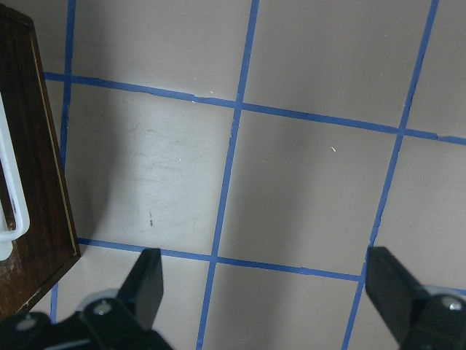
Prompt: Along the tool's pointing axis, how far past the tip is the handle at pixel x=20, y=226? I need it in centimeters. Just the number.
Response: 16.1

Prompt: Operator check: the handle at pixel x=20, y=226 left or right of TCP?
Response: left

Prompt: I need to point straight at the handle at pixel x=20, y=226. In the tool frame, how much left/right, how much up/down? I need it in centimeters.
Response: left: 22.9; down: 4.8

